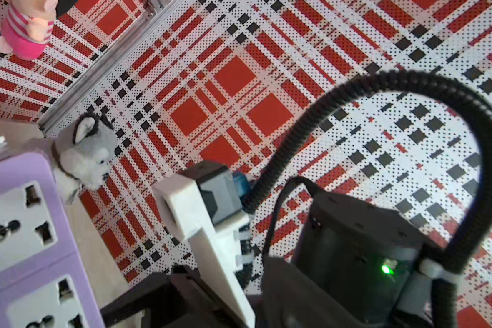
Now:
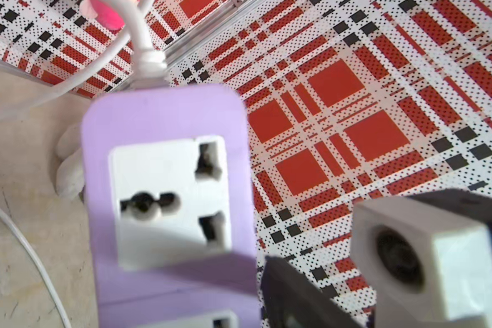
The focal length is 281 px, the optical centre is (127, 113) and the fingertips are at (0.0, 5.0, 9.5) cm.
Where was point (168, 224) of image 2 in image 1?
[15, 238]
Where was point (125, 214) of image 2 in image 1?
out of view
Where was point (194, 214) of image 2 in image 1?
[31, 227]
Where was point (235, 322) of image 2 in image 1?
[70, 279]
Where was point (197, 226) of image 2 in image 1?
[35, 234]
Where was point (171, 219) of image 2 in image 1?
[17, 235]
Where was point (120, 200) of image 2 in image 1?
out of view
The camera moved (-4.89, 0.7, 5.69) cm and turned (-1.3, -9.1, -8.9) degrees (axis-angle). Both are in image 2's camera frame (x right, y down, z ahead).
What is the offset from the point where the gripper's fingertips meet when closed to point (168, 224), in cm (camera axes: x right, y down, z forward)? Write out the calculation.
Match in image 1: (15, 238)
Lens distortion: small
Without the rotation = (15, 238) rotated by (1.3, 9.1, 8.9) degrees = (49, 210)
Parallax in x = 49 - 168 = -119 px
Pixels from centre = 49 - 127 = -78 px
Depth = (focal length * move right - pixels from centre * move ahead) / parallax = (281 * (-4.89) - (-78) * 5.69) / (-119) = (-1374.09 - (-443.82)) / (-119) = -930.27 / (-119) = 7.8 cm
Right of the camera: about 1.1 cm
Down from the camera: about 2.9 cm
Offset = (right, down, depth) - fingertips = (1.1, 2.9, 7.8) - (0.0, 5.0, 9.5) = (1.1, -2.1, -1.7) cm
If I closed now, would that point be between the fingertips? no
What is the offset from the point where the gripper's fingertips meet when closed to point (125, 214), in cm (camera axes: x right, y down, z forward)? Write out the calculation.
Match in image 1: out of view, so can't triangulate
Estimated depth: about 7.9 cm
Right of the camera: about -0.1 cm
Down from the camera: about 2.6 cm
Offset = (right, down, depth) - fingertips = (-0.1, 2.6, 7.9) - (0.0, 5.0, 9.5) = (-0.1, -2.4, -1.6) cm
If I closed now, would that point be between the fingertips? no
